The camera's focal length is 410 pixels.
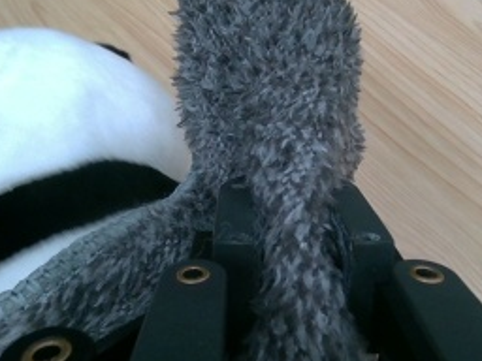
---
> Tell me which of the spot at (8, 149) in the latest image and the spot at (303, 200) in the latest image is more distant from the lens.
The spot at (8, 149) in the latest image
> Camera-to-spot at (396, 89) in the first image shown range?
10.4 inches
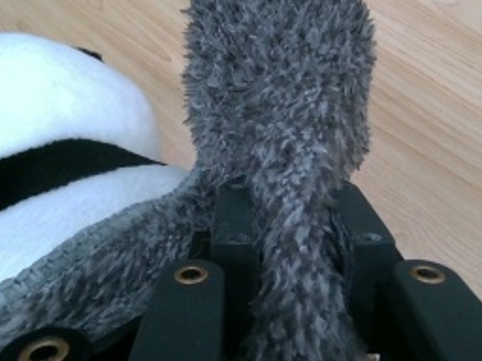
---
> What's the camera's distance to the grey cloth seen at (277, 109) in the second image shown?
3.9 inches
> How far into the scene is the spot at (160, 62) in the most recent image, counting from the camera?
12.1 inches
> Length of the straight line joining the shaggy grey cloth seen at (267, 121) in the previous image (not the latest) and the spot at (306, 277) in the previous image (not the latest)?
1.5 inches
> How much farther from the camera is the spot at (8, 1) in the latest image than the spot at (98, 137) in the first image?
8.4 inches
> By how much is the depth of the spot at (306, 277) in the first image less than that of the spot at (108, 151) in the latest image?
3.7 inches
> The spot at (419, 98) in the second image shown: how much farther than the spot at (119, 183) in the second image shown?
4.4 inches
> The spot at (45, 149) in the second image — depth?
6.4 inches
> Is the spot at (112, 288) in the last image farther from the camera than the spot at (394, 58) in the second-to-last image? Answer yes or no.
No
